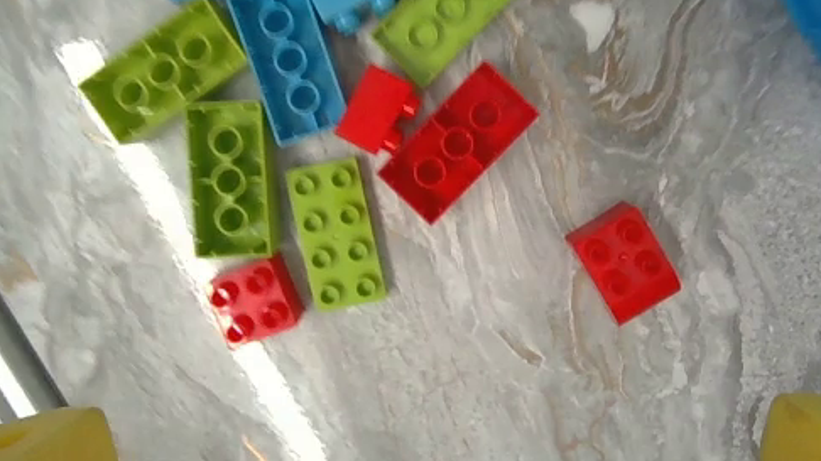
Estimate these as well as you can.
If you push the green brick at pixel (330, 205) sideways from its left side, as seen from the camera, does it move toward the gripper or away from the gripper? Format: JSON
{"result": "toward the gripper"}

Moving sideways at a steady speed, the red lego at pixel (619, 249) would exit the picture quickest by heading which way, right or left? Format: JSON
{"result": "right"}

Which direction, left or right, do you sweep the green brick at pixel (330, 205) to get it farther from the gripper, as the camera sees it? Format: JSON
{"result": "left"}

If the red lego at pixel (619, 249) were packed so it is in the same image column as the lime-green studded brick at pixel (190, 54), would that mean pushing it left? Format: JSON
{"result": "yes"}

